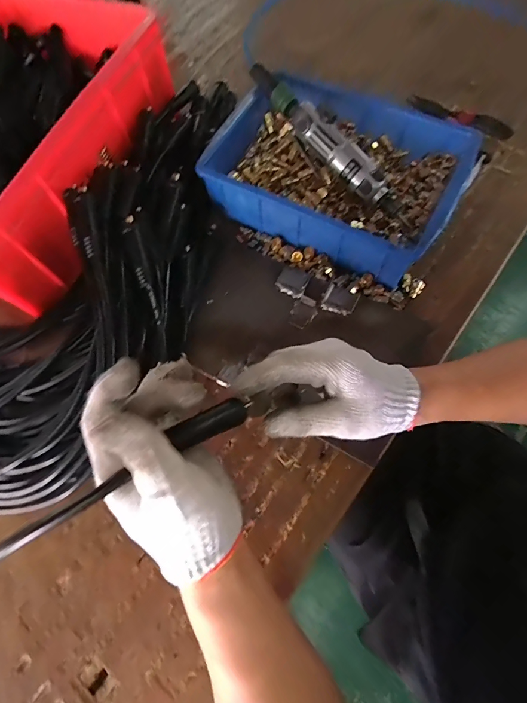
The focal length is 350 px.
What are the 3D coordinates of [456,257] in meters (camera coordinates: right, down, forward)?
(0.251, -0.122, 0.461)

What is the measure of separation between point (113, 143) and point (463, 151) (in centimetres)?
43.3

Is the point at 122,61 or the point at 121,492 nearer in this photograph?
the point at 121,492

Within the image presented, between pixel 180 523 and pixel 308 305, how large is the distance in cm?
28.9

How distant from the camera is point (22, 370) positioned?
16.96 inches

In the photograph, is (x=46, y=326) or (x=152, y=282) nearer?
(x=152, y=282)

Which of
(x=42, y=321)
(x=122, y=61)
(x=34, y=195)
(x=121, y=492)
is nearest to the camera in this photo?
(x=121, y=492)

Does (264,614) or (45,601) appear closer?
(264,614)

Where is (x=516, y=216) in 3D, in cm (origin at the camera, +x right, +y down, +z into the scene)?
(35.6, -19.0, 49.8)

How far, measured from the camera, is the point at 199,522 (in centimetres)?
22.7

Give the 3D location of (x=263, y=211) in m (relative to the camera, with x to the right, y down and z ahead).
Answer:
(0.000, -0.174, 0.440)

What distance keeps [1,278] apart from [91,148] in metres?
0.190

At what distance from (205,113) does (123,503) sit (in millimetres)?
535

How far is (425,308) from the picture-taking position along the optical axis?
0.436 metres

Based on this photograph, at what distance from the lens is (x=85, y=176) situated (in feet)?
1.428

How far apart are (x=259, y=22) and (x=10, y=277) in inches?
26.17

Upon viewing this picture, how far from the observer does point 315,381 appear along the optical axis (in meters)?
0.284

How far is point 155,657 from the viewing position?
0.339 m

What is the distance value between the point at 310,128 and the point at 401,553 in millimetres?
535

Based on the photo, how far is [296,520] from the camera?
372 millimetres

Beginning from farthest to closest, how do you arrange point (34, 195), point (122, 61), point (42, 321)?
point (42, 321) > point (122, 61) > point (34, 195)

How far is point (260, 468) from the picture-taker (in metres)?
0.392

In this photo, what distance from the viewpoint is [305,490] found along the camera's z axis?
0.382 metres
